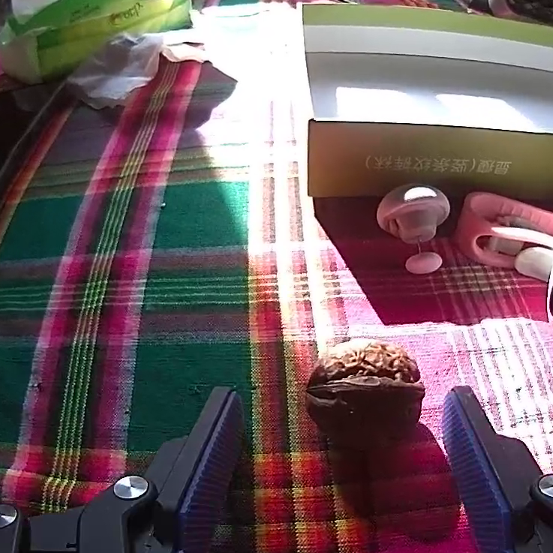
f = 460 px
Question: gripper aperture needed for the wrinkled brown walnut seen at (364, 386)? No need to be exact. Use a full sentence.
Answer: The breadth of the wrinkled brown walnut seen at (364, 386) is about 29 mm.

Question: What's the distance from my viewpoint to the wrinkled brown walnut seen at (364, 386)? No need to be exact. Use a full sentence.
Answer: The depth of the wrinkled brown walnut seen at (364, 386) is 108 mm.

